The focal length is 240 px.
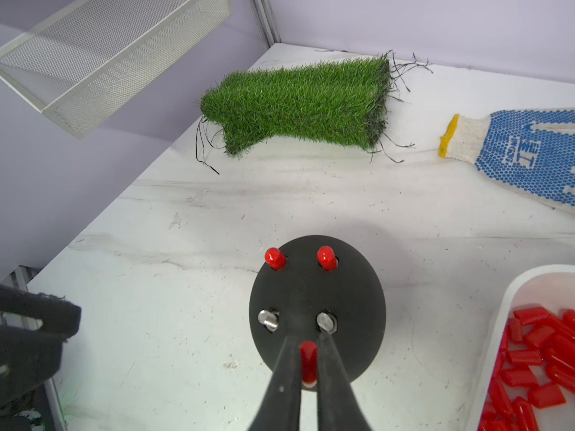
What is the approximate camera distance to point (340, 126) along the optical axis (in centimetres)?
34.6

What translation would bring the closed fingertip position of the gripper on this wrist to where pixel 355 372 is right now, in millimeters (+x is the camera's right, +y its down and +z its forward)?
(41, 56, 75)

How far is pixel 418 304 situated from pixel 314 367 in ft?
0.67

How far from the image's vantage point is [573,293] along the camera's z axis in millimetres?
178

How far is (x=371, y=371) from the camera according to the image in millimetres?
232

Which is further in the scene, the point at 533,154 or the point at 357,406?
the point at 533,154

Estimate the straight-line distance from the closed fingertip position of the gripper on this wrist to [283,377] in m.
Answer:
0.03

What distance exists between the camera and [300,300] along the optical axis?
0.552 feet

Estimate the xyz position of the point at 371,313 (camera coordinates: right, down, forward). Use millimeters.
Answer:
(61, 67, 173)

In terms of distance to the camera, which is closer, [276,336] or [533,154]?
[276,336]

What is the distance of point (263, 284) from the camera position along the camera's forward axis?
0.19 metres

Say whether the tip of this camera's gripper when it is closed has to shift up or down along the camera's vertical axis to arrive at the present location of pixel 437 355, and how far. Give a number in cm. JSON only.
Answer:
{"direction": "down", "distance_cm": 7.4}

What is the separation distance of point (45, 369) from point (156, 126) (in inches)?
21.29

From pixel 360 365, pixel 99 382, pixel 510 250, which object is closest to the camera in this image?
pixel 360 365

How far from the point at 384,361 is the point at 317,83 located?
0.41 m

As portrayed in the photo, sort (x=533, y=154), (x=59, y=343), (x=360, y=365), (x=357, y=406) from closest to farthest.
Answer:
(x=357, y=406) < (x=59, y=343) < (x=360, y=365) < (x=533, y=154)

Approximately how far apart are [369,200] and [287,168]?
14.4 cm

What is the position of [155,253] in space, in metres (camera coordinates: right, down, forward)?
(-0.206, 0.055, 0.400)

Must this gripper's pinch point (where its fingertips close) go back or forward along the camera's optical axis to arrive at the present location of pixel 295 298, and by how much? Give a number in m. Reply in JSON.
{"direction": "forward", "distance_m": 0.075}

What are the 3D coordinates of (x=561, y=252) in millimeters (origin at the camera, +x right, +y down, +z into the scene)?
(274, 35, 221)

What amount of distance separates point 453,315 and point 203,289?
0.30 metres

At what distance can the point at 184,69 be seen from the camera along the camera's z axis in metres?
0.55

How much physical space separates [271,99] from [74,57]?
0.32 meters

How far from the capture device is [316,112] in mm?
358

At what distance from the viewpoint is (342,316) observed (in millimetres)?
163

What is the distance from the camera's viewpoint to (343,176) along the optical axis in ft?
1.15

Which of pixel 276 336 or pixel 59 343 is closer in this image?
pixel 59 343
